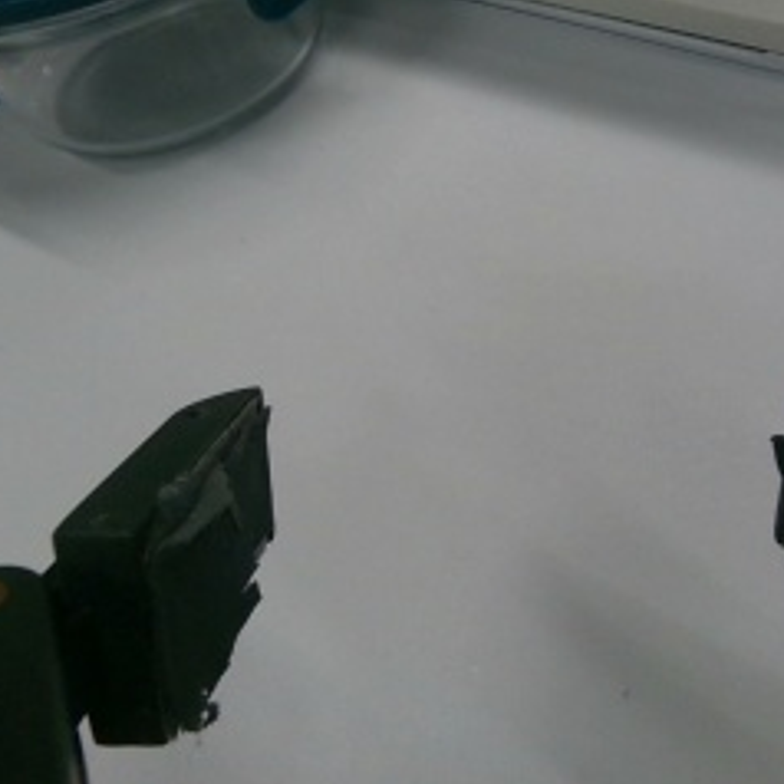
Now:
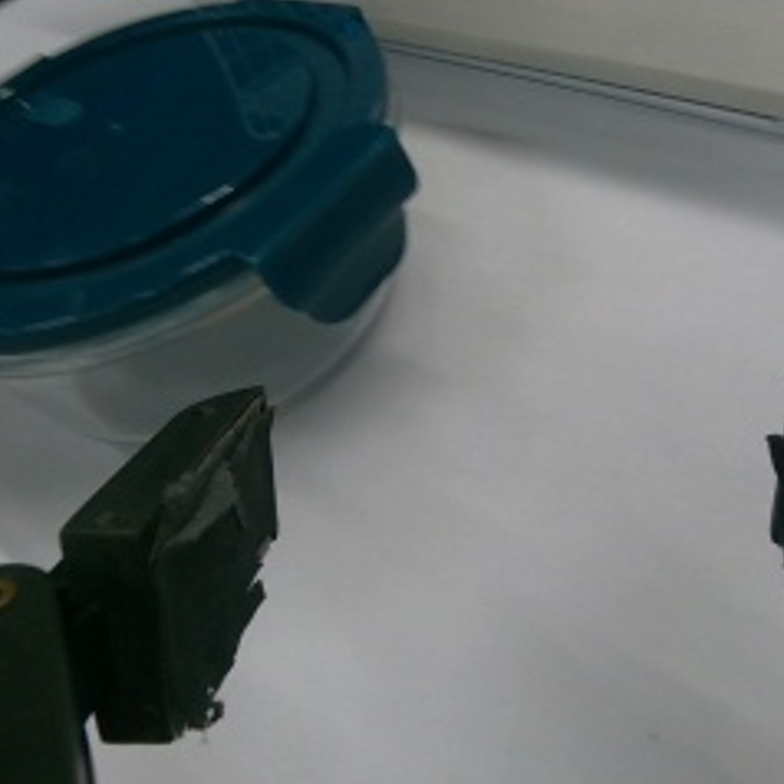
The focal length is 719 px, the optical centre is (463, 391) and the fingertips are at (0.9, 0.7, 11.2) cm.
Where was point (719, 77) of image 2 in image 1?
[707, 5]
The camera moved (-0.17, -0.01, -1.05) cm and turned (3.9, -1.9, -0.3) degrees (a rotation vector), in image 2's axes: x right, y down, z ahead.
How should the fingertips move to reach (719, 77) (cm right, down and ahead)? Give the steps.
Match in image 1: (707, 5)
Lens distortion: small
Corrected for the turn = (707, 5) rotated by (-3.9, 1.9, 0.3) degrees = (727, 63)
Parallax in y = 63 − 77 = -14 px
Pixels from centre = 63 − 391 = -328 px
Depth = (focal length × move down − pixels from centre × move ahead) ÷ parallax = (719 × (-0.01) − (-328) × (-1.05)) ÷ (-14) = (-7.19 − 344.4) ÷ (-14) = -351.59 ÷ (-14) = 25.1 cm
Right of the camera ≈ 9.0 cm
Down from the camera ≈ -11.1 cm
From the fingertips = (right, down, depth) − fingertips = (9.0, -11.1, 25.1) − (0.9, 0.7, 11.2) = (8.1, -11.8, 13.9) cm
Between the fingers? no
